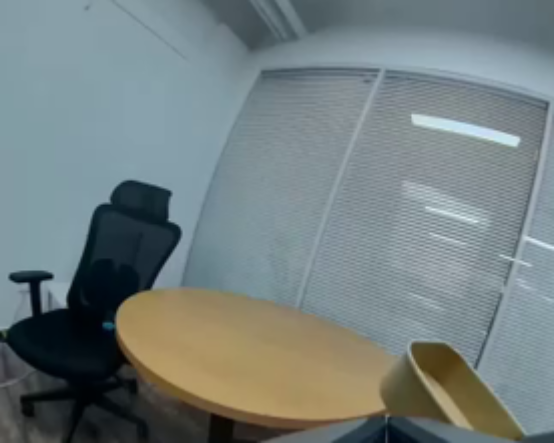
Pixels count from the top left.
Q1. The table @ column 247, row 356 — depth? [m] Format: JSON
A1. {"estimate_m": 0.67}

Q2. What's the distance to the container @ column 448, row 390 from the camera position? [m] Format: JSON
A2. {"estimate_m": 0.18}

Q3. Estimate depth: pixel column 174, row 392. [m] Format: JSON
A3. {"estimate_m": 0.45}

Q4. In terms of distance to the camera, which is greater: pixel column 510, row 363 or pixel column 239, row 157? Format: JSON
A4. {"estimate": "pixel column 239, row 157"}

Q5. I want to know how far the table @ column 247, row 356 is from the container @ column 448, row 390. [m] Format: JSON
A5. {"estimate_m": 0.58}

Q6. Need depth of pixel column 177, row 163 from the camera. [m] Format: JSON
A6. {"estimate_m": 2.18}

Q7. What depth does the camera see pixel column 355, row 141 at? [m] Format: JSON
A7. {"estimate_m": 1.70}

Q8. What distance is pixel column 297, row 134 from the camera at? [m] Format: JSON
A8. {"estimate_m": 1.99}

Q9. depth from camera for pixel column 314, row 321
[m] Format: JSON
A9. {"estimate_m": 1.22}

